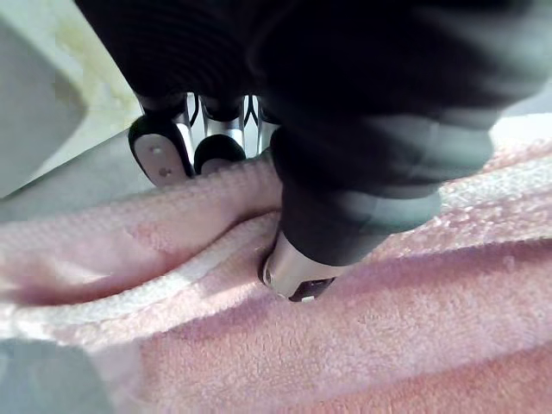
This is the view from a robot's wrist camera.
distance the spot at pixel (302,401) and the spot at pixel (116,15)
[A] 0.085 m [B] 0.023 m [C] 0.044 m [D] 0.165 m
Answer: [D] 0.165 m
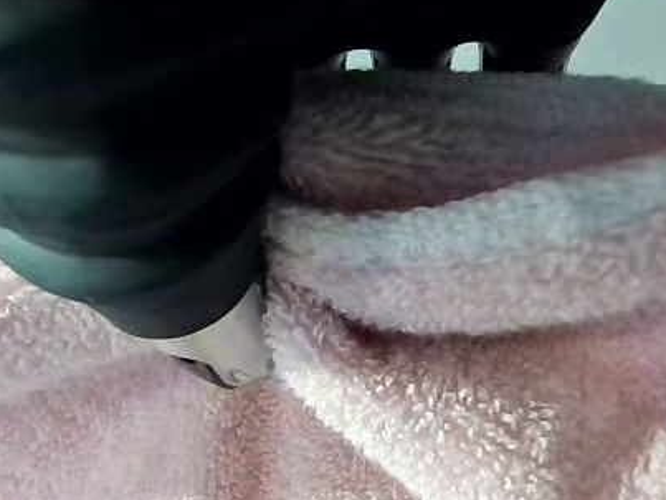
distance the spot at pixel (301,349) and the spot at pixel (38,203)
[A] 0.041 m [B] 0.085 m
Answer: [A] 0.041 m
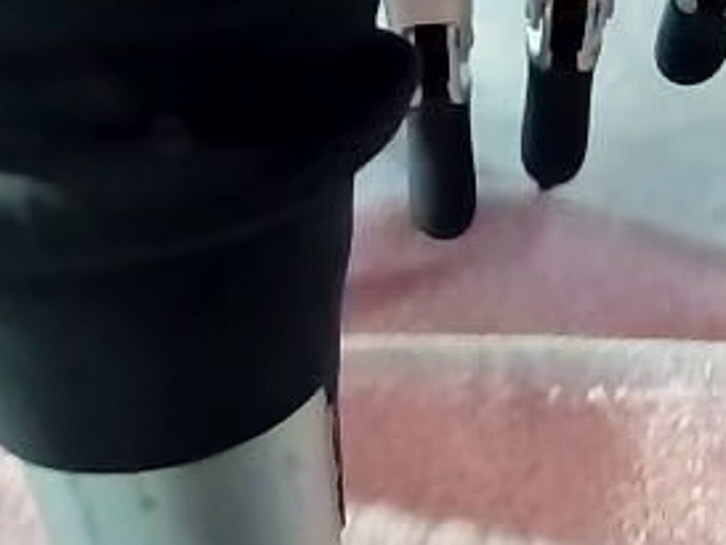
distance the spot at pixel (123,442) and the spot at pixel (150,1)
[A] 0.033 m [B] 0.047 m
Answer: [A] 0.033 m
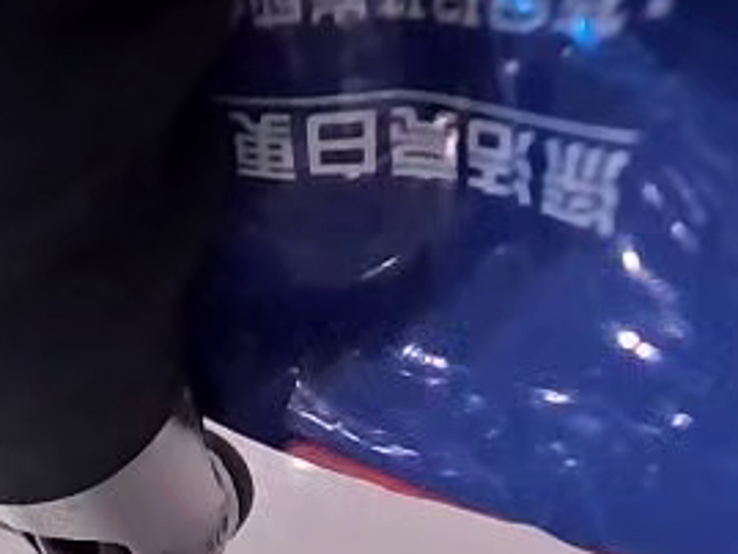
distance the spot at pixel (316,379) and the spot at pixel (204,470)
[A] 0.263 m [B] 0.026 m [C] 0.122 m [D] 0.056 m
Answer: [B] 0.026 m
